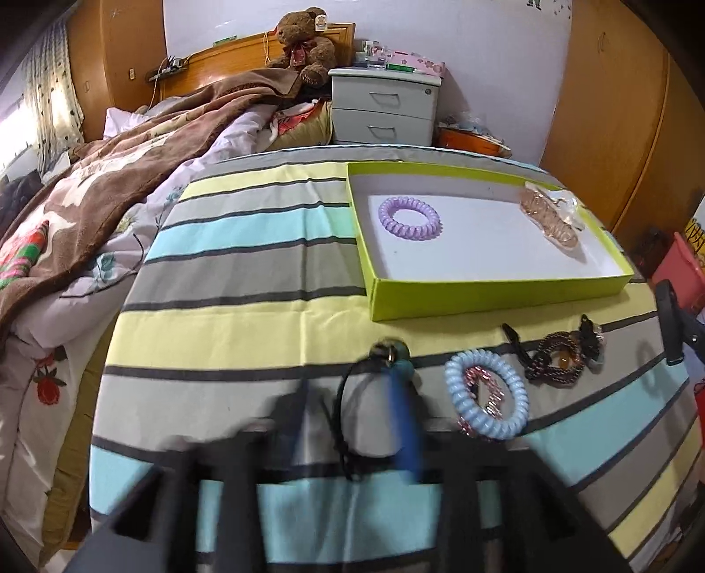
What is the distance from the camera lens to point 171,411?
0.120 meters

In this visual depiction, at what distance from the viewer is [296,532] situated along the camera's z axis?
8.9 cm

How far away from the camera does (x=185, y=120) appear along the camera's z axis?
2.298ft

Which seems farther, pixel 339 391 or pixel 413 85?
pixel 413 85

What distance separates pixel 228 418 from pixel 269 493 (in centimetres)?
4.4

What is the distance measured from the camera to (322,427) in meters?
0.122

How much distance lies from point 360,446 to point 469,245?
6.71 inches

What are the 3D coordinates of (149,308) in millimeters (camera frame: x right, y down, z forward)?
(-147, 4, 161)

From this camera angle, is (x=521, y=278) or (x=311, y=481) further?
(x=521, y=278)

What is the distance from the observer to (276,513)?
0.308 feet

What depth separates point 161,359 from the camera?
0.455ft

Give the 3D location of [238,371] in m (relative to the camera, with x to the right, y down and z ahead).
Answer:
(-0.061, 0.038, 0.138)

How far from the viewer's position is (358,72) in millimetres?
699

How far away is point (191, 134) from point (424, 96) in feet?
2.551

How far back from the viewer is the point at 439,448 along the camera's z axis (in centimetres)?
7.9

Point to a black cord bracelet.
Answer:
(352,423)

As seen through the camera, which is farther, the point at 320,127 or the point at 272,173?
the point at 320,127

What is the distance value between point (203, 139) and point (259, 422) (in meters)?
0.730
